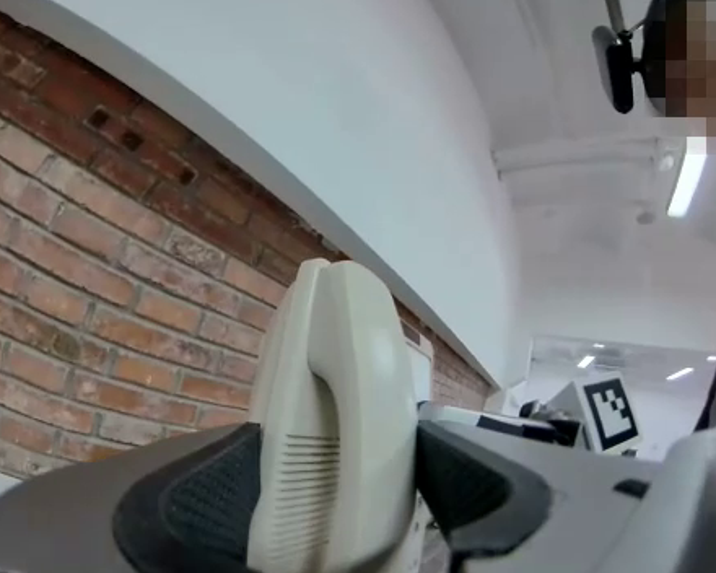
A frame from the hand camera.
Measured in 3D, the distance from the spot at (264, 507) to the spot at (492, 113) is 235 cm.
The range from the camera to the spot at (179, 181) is 37 cm.
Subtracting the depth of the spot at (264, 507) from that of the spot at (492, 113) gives 153 cm.
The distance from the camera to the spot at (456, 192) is 99 cm.
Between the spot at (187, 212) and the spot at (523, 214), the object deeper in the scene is the spot at (523, 214).
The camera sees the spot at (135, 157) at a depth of 31 cm.
